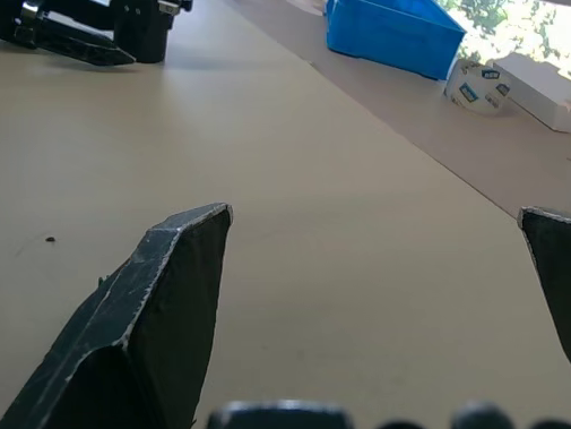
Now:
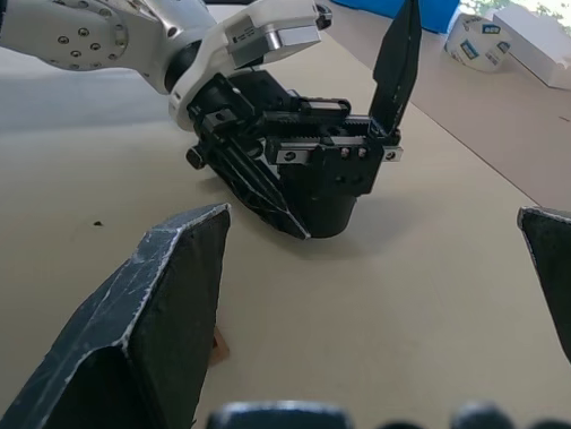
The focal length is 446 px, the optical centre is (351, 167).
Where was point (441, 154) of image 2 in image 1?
[436, 186]
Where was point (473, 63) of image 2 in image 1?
[473, 107]
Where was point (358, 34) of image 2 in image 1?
[357, 78]
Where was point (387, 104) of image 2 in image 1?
moved
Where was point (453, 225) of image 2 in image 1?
[447, 255]
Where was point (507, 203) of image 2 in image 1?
[508, 235]
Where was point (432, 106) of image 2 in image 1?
[429, 143]
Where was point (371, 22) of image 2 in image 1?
[371, 68]
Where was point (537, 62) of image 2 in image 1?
[540, 106]
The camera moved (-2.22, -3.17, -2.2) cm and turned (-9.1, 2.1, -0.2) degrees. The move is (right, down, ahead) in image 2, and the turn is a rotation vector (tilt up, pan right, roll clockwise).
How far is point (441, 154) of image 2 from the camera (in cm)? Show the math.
Match in image 1: (436, 186)
Lens distortion: small
Corrected for the turn = (436, 186) rotated by (9.1, -2.1, 0.2) degrees = (420, 115)
Disparity in y = 115 − 154 = -39 px
Pixels from centre = 115 − 167 = -52 px
Depth = (focal length × move down − pixels from centre × move ahead) / disparity = (446 × (-3.17) − (-52) × (-2.2)) / (-39) = (-1413.82 − 114.4) / (-39) = -1528.22 / (-39) = 39.2 cm
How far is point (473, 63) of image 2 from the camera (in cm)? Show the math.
Match in image 1: (473, 107)
Lens distortion: small
Corrected for the turn = (473, 107) rotated by (9.1, -2.1, 0.2) degrees = (460, 34)
Disparity in y = 34 − 63 = -29 px
Pixels from centre = 34 − 167 = -133 px
Depth = (focal length × move down − pixels from centre × move ahead) / disparity = (446 × (-3.17) − (-133) × (-2.2)) / (-29) = (-1413.82 − 292.6) / (-29) = -1706.42 / (-29) = 58.8 cm
